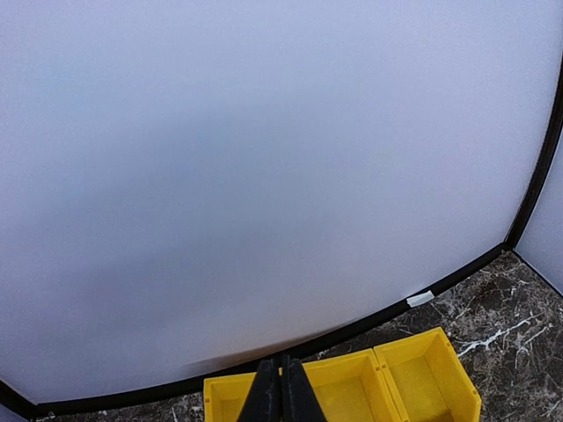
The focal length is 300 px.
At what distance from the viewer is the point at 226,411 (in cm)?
37.7

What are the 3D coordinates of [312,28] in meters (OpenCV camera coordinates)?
(0.034, -0.162, 0.231)

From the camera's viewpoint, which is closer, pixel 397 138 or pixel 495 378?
pixel 397 138

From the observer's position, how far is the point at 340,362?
1.237 feet

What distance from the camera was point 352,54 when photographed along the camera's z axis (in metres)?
0.256

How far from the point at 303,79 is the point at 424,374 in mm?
467

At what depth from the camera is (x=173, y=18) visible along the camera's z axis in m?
0.191

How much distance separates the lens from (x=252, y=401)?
67 millimetres

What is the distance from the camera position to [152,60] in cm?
20.3

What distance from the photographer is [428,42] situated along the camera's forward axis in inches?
10.79

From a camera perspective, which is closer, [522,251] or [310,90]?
[310,90]

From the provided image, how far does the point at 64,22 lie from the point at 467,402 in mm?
611

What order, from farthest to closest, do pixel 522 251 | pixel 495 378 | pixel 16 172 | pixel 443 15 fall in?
1. pixel 522 251
2. pixel 495 378
3. pixel 443 15
4. pixel 16 172

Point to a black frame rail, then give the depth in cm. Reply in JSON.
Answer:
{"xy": [457, 277], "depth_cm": 57.8}

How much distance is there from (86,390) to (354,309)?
0.498 metres

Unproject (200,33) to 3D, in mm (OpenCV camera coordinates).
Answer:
(-58, -141, 205)

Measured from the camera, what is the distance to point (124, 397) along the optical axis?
1.339 feet

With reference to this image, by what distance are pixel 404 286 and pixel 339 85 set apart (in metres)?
0.413
